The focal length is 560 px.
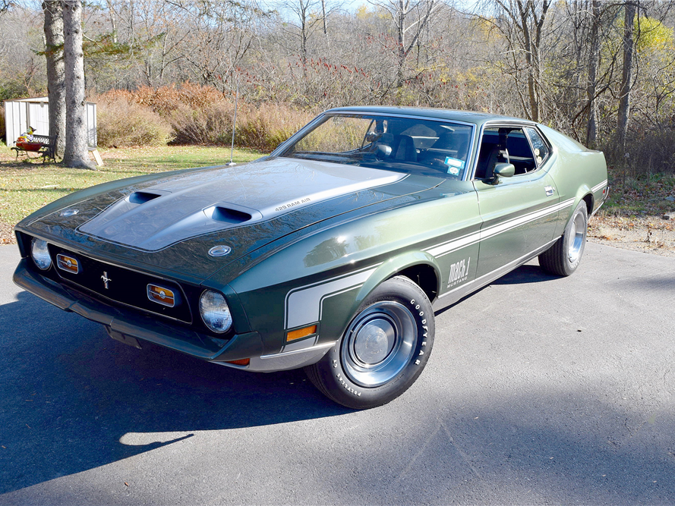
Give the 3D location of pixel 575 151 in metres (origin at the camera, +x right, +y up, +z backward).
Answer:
(2.30, 0.98, -5.37)

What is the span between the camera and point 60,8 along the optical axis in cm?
1222

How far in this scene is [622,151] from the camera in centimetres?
1187

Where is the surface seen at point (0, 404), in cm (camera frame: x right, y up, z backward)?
(-171, -77, -292)

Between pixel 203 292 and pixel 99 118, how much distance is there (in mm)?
16144

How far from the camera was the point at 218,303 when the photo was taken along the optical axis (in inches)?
95.1

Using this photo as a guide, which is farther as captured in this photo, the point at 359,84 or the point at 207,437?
the point at 359,84

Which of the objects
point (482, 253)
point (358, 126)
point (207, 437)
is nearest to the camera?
point (207, 437)

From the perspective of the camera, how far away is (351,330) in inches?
112

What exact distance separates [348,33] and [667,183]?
2937 cm

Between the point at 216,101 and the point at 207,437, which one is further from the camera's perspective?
the point at 216,101

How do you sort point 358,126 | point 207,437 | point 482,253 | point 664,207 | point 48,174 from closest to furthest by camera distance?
point 207,437, point 482,253, point 358,126, point 664,207, point 48,174

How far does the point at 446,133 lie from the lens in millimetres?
3944

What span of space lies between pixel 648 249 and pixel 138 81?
25927 millimetres

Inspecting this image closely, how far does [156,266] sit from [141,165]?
11.7 meters

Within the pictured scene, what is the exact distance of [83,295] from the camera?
9.70 ft

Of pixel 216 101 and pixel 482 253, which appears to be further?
pixel 216 101

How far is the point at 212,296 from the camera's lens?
7.94ft

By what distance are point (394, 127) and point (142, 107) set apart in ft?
57.9

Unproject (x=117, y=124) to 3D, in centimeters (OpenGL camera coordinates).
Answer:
(-654, 383, -1693)

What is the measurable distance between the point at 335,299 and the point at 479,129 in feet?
6.55

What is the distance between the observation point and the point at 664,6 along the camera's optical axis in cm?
1246

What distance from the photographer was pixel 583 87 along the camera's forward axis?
12654 mm
